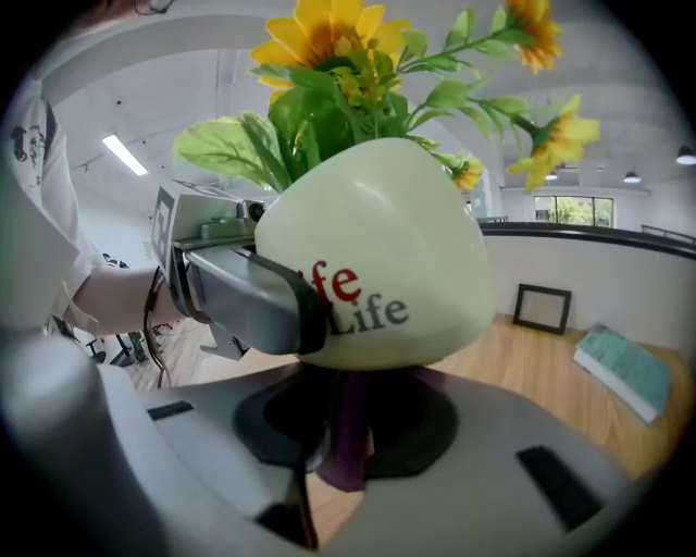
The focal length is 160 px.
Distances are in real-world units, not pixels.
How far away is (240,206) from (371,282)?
14.7 centimetres

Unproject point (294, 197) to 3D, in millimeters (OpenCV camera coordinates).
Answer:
(-23, -33, 64)

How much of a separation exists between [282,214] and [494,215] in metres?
5.32

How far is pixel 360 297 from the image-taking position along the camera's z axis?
0.06 metres

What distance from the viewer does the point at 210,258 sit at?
0.08m

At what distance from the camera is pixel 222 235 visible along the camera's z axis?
11.1 centimetres

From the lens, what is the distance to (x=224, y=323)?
0.234 ft

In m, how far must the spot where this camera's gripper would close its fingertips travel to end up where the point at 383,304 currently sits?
0.07

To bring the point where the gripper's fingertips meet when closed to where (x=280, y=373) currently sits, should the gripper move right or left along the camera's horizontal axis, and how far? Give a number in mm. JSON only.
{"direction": "left", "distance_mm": 21}

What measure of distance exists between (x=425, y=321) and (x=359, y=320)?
0.079ft

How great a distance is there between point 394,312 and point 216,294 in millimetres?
83

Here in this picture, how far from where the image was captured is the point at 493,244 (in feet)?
1.20

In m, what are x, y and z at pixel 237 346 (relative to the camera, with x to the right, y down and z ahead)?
(-0.100, 0.065, 0.124)

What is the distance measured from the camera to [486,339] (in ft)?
1.03

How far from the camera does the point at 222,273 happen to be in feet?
0.21

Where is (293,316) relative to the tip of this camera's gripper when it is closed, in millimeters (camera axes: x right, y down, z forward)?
(-12, -39, -54)

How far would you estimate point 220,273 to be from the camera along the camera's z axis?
0.07 m

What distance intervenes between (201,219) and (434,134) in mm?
4846

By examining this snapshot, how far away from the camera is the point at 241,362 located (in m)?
0.38

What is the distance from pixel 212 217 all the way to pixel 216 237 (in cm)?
2.5

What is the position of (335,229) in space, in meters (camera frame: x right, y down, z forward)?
(-0.005, -0.016, 0.058)
